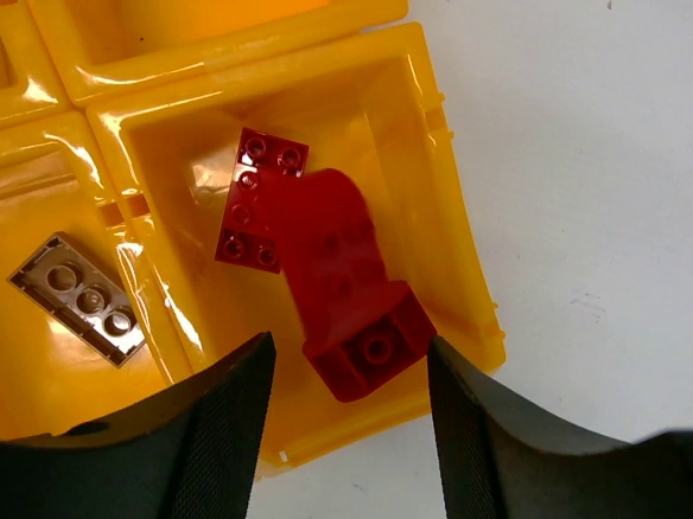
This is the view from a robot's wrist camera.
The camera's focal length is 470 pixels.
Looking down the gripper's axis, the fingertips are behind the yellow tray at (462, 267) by 4.5 cm.
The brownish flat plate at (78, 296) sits 14.9 cm from the gripper's fingertips.
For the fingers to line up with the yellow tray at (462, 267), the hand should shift 4.4 cm to the right.
